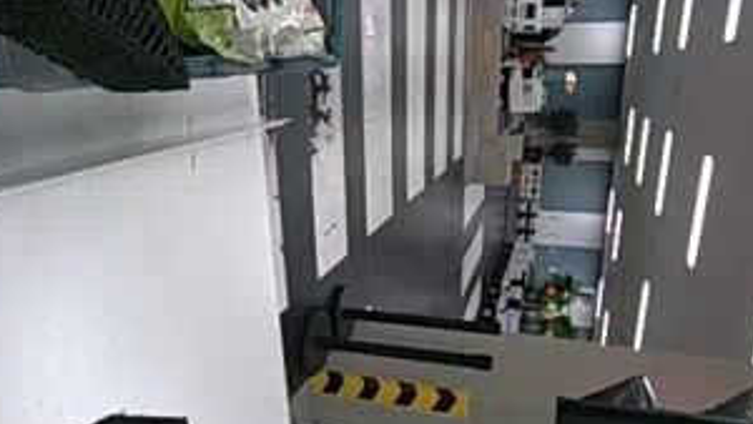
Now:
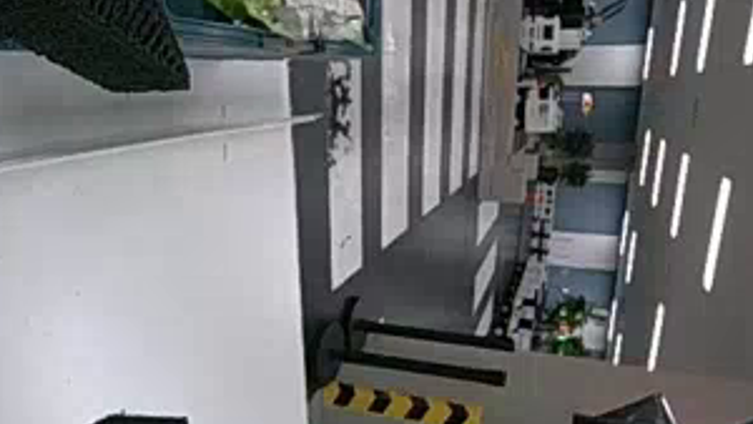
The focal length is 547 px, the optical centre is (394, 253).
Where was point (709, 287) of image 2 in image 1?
[692, 265]
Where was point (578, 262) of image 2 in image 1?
[565, 240]
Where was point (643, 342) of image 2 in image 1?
[629, 321]
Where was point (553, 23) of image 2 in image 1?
[535, 2]
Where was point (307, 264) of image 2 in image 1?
[291, 253]
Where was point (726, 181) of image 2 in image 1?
[708, 160]
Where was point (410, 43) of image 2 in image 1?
[390, 28]
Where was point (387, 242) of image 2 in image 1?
[373, 229]
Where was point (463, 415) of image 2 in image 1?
[450, 400]
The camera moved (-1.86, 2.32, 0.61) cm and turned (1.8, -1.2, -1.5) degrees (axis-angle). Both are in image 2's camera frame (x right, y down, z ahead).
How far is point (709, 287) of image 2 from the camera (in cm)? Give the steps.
In image 1: (692, 265)
Lens distortion: small
With the camera's turn undone = (692, 265) rotated by (-1.8, 1.2, 1.5) degrees = (707, 291)
Disparity in y = 291 − 287 = 4 px, too small to triangulate
Estimated depth ≈ 601.2 cm
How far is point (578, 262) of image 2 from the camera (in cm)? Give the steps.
In image 1: (565, 240)
Lens distortion: small
With the camera's turn undone = (565, 240) rotated by (-1.8, 1.2, 1.5) degrees = (578, 262)
Disparity in x = 578 − 578 = 0 px, too small to triangulate
Estimated depth ≈ 1475.1 cm
